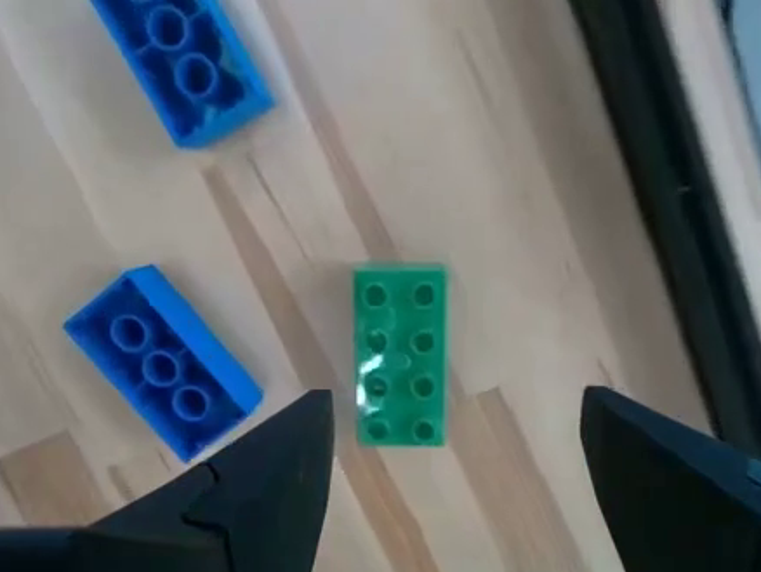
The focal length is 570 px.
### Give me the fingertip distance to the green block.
My estimate: 8.5 centimeters.

